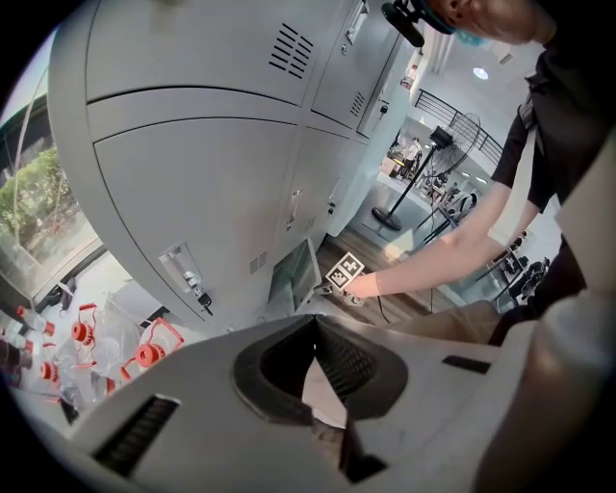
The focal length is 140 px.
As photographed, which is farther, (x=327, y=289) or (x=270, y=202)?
(x=327, y=289)

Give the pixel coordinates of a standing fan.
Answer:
(434,144)

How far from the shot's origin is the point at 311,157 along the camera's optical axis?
31.1 cm

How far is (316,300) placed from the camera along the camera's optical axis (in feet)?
3.304

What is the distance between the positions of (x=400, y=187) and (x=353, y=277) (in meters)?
3.951

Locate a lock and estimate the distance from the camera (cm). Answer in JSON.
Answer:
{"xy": [197, 288], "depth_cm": 23.7}

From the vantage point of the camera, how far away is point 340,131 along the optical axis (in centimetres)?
33.2

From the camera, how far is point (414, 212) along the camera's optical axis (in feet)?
7.465

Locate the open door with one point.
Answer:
[295, 273]

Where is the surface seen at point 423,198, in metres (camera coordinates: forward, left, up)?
(3.413, -3.216, 1.307)

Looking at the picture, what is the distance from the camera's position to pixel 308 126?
23.2 cm

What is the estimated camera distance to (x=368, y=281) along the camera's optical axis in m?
0.371

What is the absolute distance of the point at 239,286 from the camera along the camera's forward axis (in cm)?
38.8

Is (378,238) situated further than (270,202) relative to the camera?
Yes

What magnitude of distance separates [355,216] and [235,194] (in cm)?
144.0

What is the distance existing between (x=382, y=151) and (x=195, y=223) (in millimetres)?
1155

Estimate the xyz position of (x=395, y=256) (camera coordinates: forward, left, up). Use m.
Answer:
(1.256, -0.796, -0.112)

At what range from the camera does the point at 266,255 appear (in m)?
0.428

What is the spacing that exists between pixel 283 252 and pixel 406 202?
9.493ft

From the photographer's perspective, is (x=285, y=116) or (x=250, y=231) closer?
(x=285, y=116)
